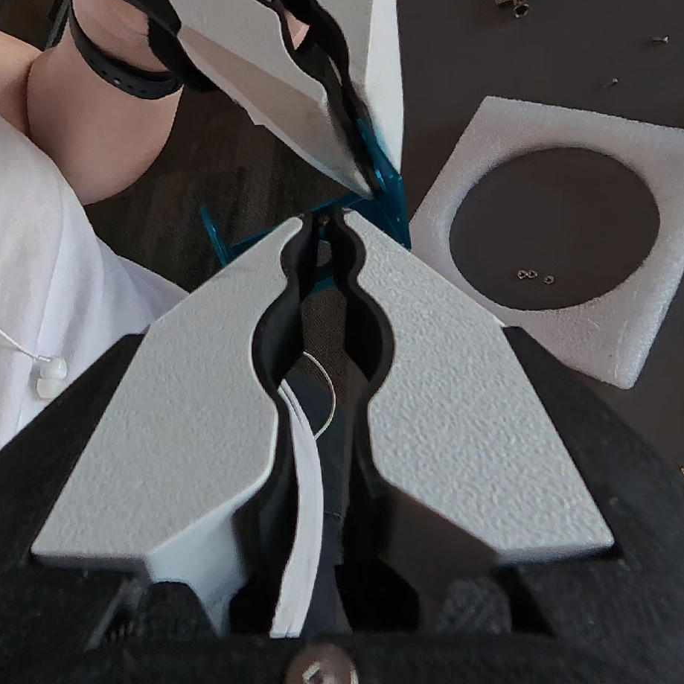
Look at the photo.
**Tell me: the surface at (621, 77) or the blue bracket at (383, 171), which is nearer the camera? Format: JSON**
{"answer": "blue bracket at (383, 171)"}

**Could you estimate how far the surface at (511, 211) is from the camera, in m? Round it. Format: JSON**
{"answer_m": 0.29}

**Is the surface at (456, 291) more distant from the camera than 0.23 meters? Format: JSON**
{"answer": false}

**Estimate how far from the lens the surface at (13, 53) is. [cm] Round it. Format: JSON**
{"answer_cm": 36}

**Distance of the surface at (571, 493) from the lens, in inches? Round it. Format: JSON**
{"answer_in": 3}

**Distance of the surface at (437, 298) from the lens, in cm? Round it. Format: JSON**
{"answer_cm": 10}

